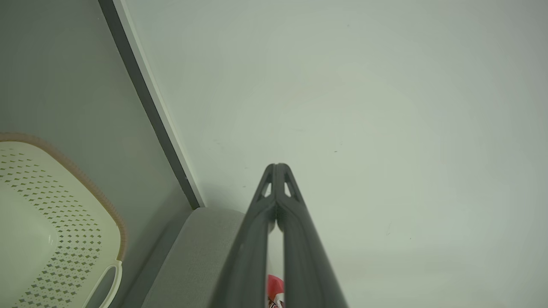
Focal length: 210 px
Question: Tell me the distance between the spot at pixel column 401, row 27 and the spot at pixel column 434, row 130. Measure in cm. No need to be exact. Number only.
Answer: 19

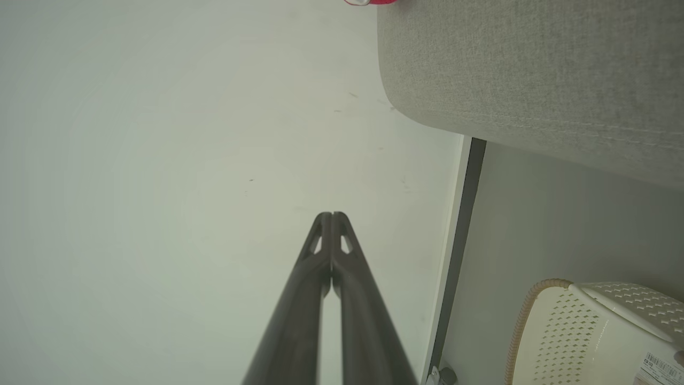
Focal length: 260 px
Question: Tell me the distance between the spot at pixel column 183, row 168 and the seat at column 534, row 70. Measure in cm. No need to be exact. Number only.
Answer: 63

